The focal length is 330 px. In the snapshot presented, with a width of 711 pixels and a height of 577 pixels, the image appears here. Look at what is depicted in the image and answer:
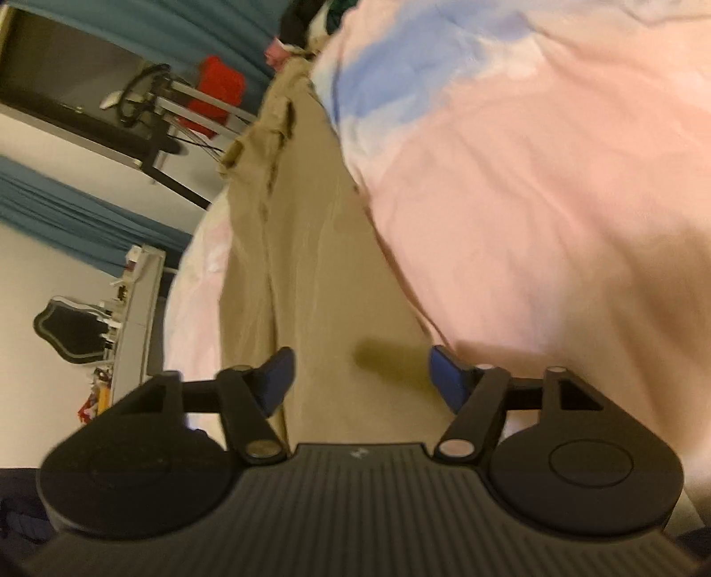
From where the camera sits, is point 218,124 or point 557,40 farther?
point 218,124

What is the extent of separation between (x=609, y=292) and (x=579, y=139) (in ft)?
0.27

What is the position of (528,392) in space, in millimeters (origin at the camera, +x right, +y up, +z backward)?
(46, -32, -79)

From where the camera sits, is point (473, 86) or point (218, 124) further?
point (218, 124)

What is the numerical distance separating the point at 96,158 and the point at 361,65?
182.2cm

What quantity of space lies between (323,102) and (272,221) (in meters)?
0.18

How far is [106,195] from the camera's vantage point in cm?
148.6

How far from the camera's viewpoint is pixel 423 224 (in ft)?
0.69

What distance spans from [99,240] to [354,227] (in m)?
2.07

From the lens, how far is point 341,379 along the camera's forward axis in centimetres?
20.4

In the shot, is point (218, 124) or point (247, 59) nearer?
point (218, 124)

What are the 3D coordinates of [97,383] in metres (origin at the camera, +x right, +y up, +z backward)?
(-1.237, -0.507, -1.115)

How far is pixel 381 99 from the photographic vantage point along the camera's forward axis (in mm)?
296

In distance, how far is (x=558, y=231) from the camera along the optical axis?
0.446ft

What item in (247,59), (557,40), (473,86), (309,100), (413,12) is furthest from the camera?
(247,59)

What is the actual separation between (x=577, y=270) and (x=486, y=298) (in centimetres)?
5.1

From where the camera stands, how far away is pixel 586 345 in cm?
11.4

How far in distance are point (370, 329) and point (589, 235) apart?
0.14 m

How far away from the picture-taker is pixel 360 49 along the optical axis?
0.38 metres

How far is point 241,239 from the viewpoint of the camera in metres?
0.43

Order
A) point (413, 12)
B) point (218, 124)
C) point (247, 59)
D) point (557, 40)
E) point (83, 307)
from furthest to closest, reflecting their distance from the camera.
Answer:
point (83, 307) → point (247, 59) → point (218, 124) → point (413, 12) → point (557, 40)

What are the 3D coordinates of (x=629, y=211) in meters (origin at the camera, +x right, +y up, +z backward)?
(0.119, 0.029, -0.109)

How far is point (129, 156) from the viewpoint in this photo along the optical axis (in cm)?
147.9
